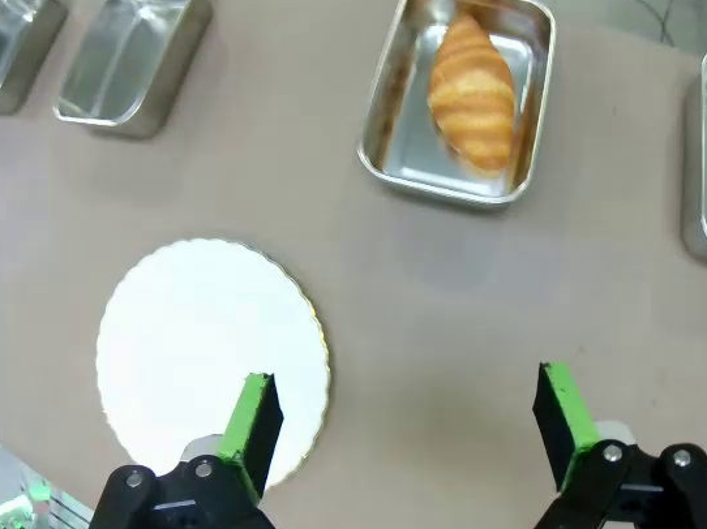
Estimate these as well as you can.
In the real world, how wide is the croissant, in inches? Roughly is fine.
3 in
